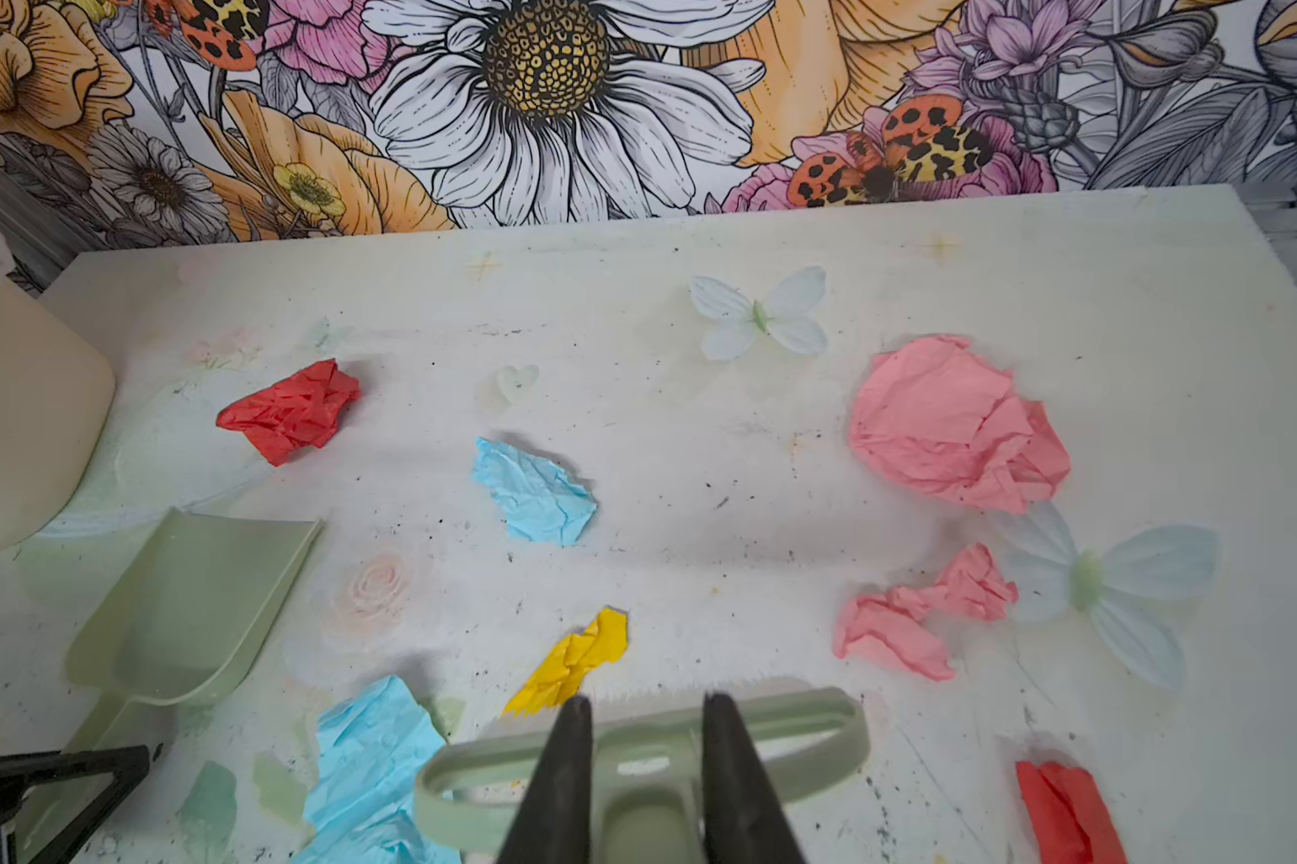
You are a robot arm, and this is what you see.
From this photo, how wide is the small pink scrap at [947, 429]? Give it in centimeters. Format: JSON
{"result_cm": 7.7}
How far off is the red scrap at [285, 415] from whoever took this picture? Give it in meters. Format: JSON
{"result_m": 0.397}
